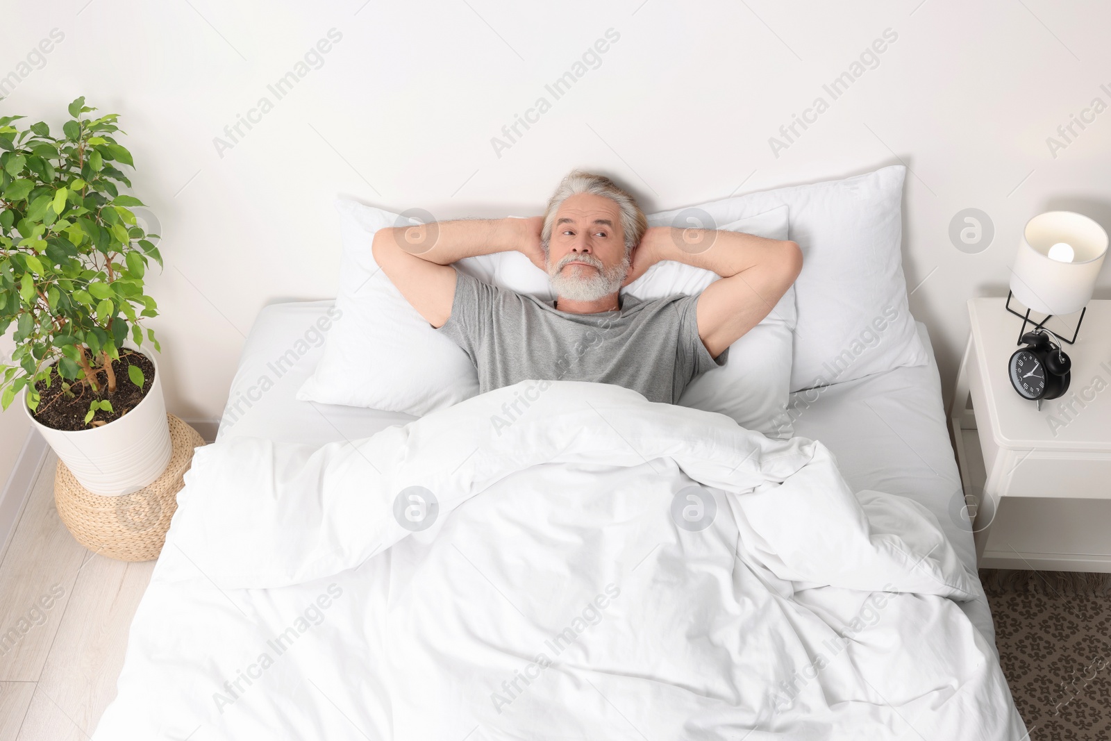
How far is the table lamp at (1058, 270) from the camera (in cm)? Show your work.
Edge pixels: (1074, 212), (1041, 314)
True size: about 21.5 cm
Apparent size = sqrt((1074 - 1041)^2 + (314 - 212)^2) = 107 px
Focal length: about 830 px
Depth = focal length * true size / apparent size = 830 * 21.5 / 107 = 166.8 cm
